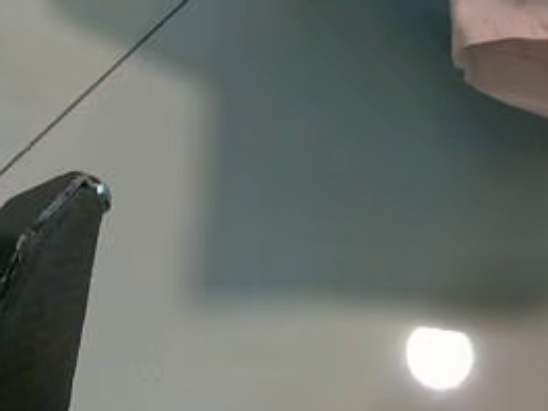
Q1. From where this photo was taken, how far away is the spot at pixel 296,1? (in centimeters) Just the number.
A1. 88.6

Q2. What depth does the camera see the spot at pixel 143,230 at? (in centimeters) Just the number.
A2. 80.3

Q3. Checking: how far is the spot at pixel 38,209 from the spot at pixel 398,205? (in centimeters) Just the number.
A3. 74.5

Q4. Determine whether the spot at pixel 38,209 is located at a distance greater than 6 cm from the camera. Answer yes or no.
A4. Yes.

Q5. How far back from the lens is the spot at pixel 1,23? (in centimeters) Just the number.
A5. 86.6

